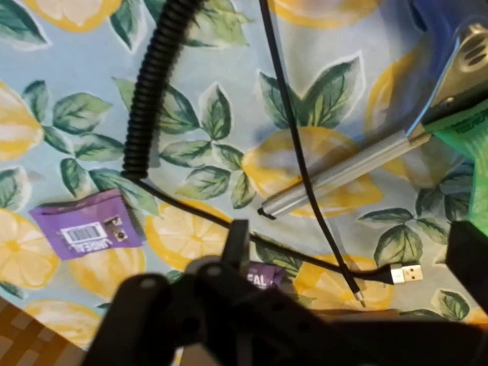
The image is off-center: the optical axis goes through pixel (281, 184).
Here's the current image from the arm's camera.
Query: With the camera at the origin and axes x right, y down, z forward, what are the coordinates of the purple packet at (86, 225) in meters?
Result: (-0.139, 0.030, 0.266)
